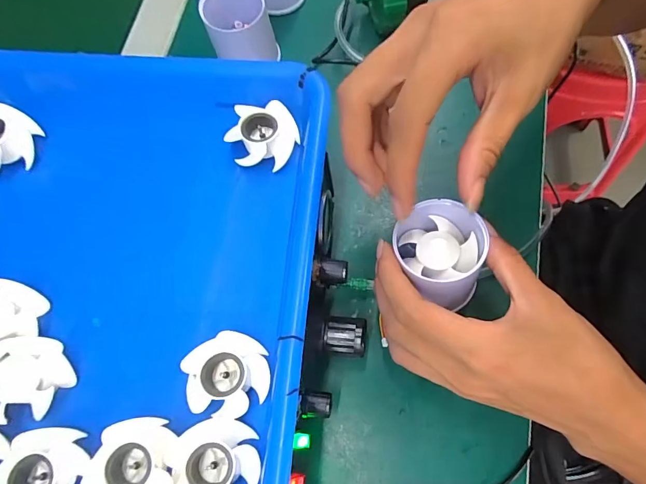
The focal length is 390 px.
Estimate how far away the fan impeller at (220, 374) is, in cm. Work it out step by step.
Endpoints: (181, 370), (270, 370)
Physical size ≈ 4.8 cm
Size in the image = 270 − 181 = 89 px
Depth = focal length × physical size ÷ size in the image = 390 × 4.8 ÷ 89 = 21.0 cm
